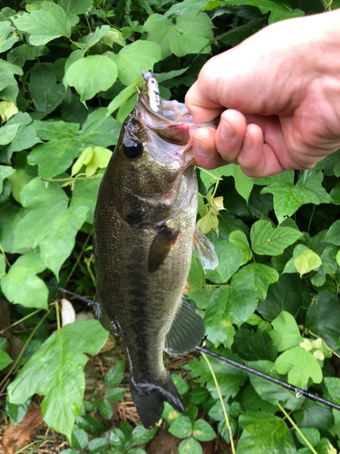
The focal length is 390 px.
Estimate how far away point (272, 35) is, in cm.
18.4
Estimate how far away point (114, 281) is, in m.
0.26
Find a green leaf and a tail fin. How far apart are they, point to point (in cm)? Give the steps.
Green leaf: pixel (60, 373), depth: about 31.3 cm
Tail fin: pixel (154, 400), depth: about 31.0 cm
Gap in the image plane: about 7.8 cm
Depth gap = 31.3 - 31.0 = 0.3 cm
Distance = sqrt(gap in the image plane^2 + depth gap^2) = sqrt(7.8^2 + 0.3^2) = 7.8 cm
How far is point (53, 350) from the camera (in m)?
0.33
